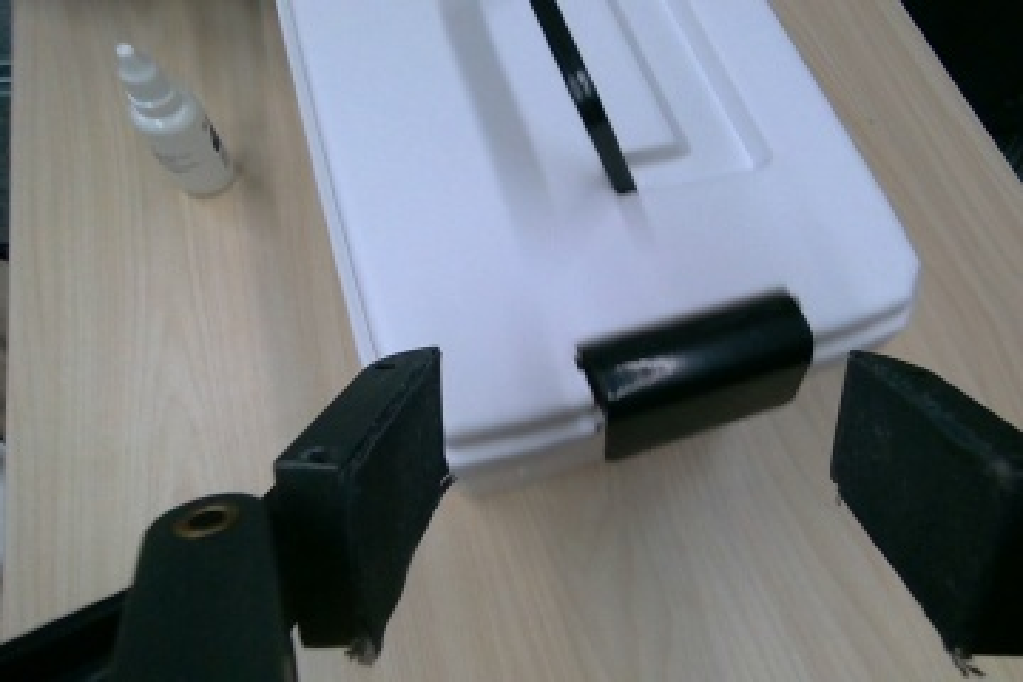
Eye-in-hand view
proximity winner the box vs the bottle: The box.
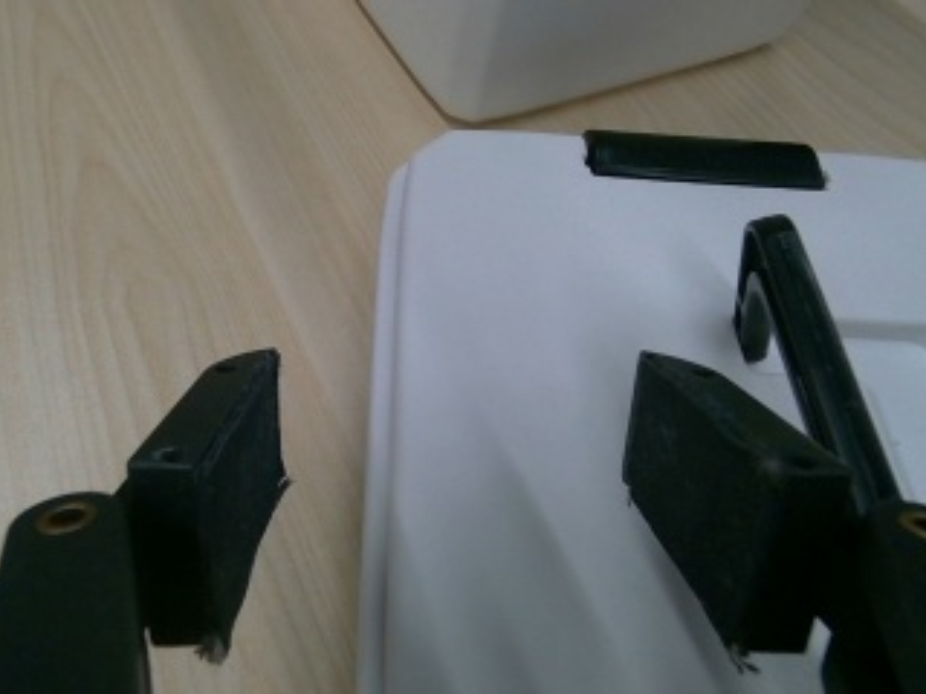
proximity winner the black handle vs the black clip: The black handle.
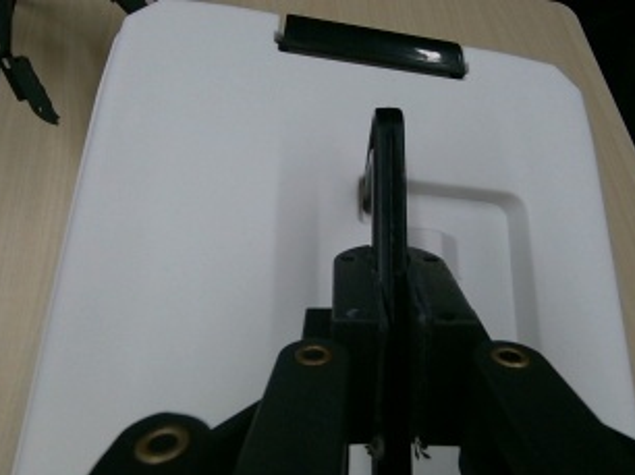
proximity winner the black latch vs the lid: The lid.
